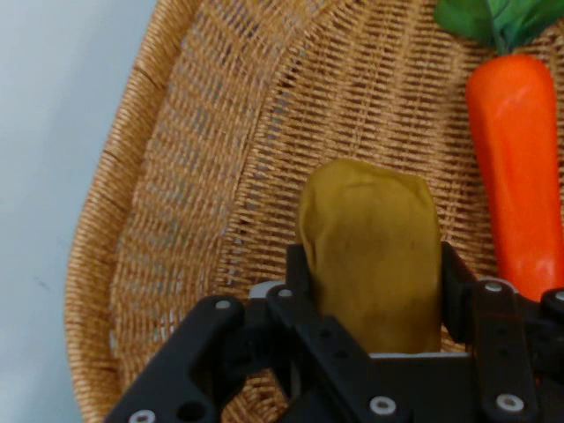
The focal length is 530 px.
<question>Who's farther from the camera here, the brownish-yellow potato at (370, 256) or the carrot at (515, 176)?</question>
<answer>Probably the carrot.</answer>
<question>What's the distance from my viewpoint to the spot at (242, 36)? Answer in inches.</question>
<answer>The depth is 12 in.</answer>
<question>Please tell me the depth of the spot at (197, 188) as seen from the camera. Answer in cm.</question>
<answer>30 cm.</answer>
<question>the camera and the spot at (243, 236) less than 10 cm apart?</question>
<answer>no</answer>
